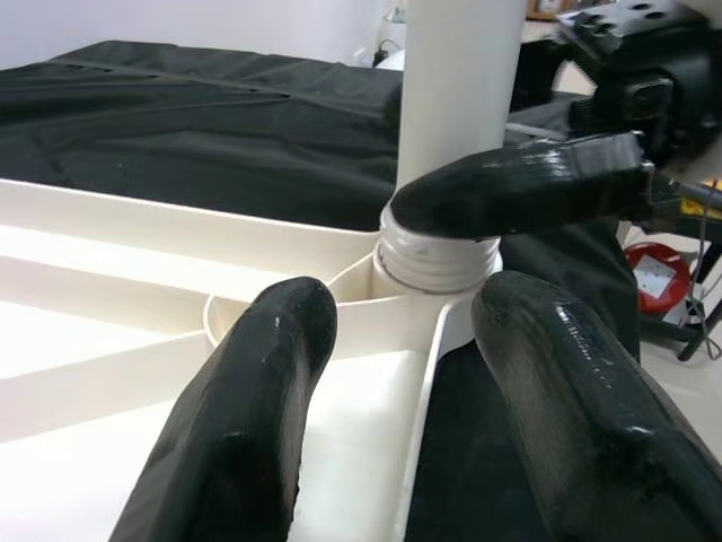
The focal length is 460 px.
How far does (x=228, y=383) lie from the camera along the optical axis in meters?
0.060

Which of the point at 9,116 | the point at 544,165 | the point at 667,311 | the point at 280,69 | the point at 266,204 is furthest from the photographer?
the point at 667,311

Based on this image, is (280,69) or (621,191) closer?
(621,191)

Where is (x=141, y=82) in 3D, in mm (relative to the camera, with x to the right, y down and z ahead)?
(-205, -166, 414)

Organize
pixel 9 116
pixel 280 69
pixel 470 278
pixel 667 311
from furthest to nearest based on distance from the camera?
pixel 667 311
pixel 280 69
pixel 9 116
pixel 470 278

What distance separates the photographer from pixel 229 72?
0.449 m

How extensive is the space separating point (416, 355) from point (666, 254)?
3.403 feet

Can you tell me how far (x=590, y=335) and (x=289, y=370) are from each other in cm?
4.4

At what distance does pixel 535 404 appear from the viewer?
0.233 ft

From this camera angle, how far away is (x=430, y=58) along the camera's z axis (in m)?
0.123

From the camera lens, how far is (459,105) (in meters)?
0.128

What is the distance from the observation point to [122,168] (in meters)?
0.295

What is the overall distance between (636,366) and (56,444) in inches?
7.26

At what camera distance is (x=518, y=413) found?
7.9 centimetres

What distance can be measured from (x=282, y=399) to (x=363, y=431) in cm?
10.3

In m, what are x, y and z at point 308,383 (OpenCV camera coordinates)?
(-0.010, 0.021, 0.083)

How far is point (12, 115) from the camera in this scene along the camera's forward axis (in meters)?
0.354

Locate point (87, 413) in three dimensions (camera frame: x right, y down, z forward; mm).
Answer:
(-105, 56, 170)

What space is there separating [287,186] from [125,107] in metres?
0.183

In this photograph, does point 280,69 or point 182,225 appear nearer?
point 182,225

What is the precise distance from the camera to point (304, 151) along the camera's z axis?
329mm

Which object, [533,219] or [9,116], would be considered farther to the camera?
[9,116]

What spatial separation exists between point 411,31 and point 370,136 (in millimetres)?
226
